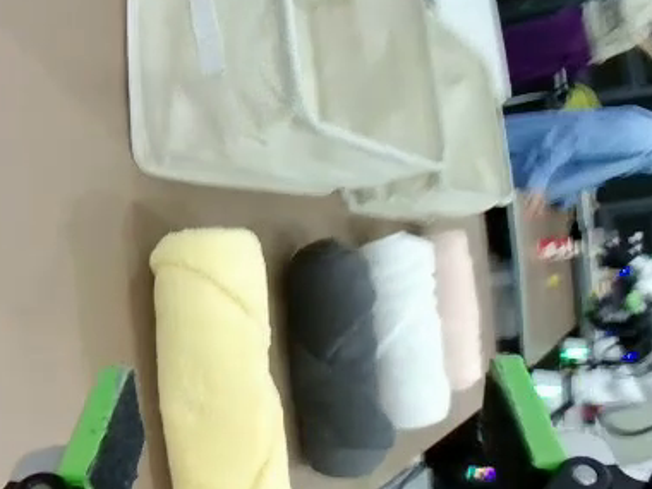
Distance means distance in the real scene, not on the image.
Report the point-to-point distance between the spot at pixel column 144, row 273 and the spot at pixel column 640, row 71. -> The direct distance between the spot at pixel column 144, row 273 and the spot at pixel column 640, row 71 works out to 452.8cm.
Next, the distance between the spot at pixel column 205, row 136 and the spot at pixel column 651, row 374. -> The spot at pixel column 651, row 374 lies at a distance from the spot at pixel column 205, row 136 of about 109.9cm.
What depth does the camera see the spot at pixel column 259, row 328 at? -> From where the picture was taken, the spot at pixel column 259, row 328 is about 40.4cm away.
Distance, the spot at pixel column 259, row 328 to the spot at pixel column 561, row 275? -> Going straight from the spot at pixel column 259, row 328 to the spot at pixel column 561, row 275 covers 252.4cm.
Which one is deeper in the image, the spot at pixel column 640, row 71 or the spot at pixel column 205, row 136? -> Of the spot at pixel column 205, row 136 and the spot at pixel column 640, row 71, the one with the larger depth is the spot at pixel column 640, row 71.
Give me the range from the camera to the spot at pixel column 144, row 273. -> The z-distance from the camera to the spot at pixel column 144, row 273 is 41.2cm.
Compute the depth of the spot at pixel column 561, row 275 in camera coordinates. -> The photo places the spot at pixel column 561, row 275 at a depth of 267.1cm.
Range to the spot at pixel column 165, row 19? -> Measured from the camera, the spot at pixel column 165, row 19 is 39.8cm away.
